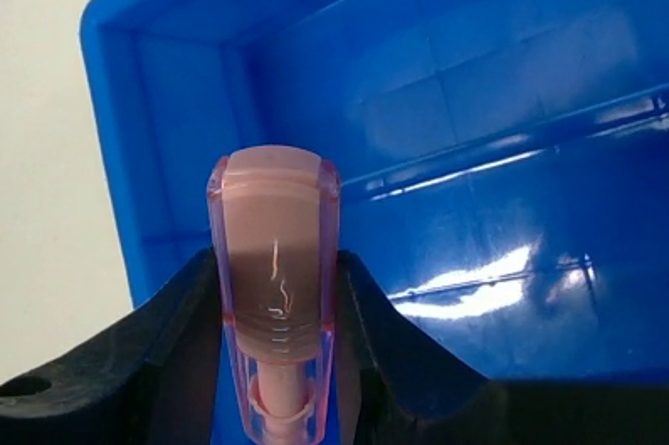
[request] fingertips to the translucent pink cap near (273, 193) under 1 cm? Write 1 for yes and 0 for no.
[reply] 0
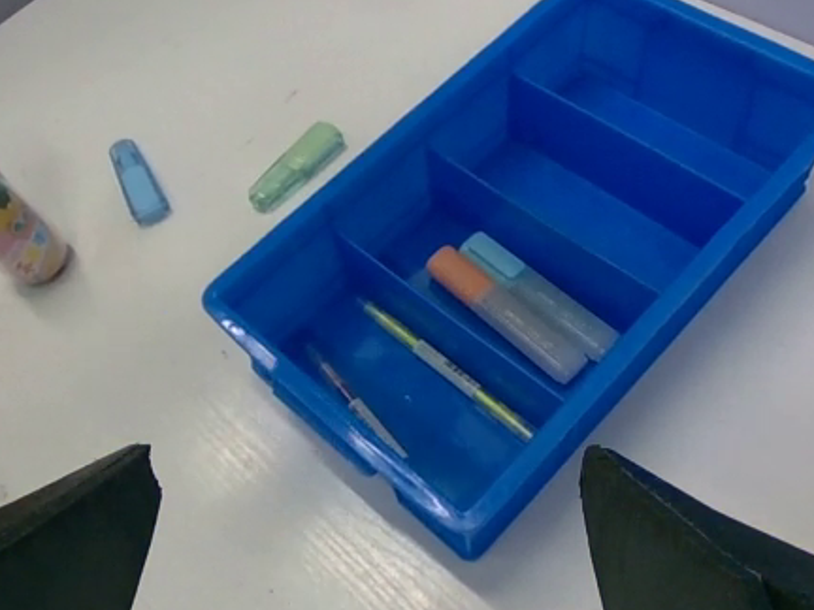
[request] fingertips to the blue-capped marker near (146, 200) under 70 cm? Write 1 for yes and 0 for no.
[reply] 1
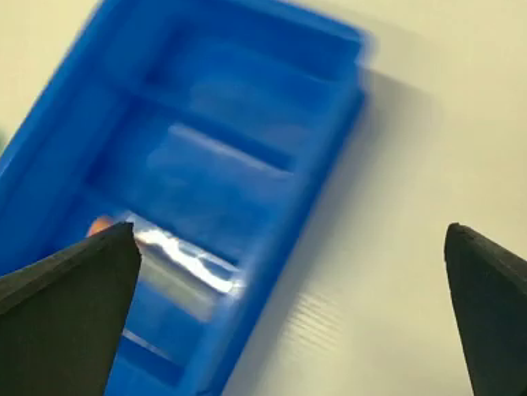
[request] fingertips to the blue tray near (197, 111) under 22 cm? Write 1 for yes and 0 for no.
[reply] 0
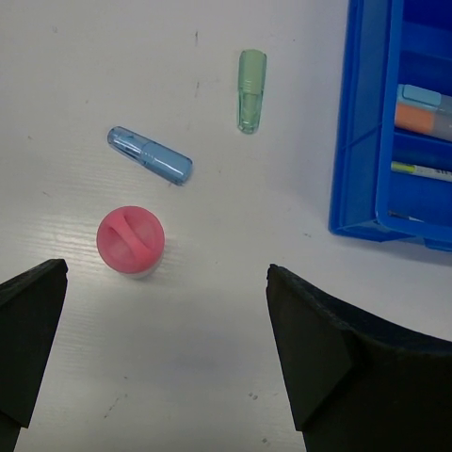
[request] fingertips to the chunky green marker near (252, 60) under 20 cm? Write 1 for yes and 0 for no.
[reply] 0
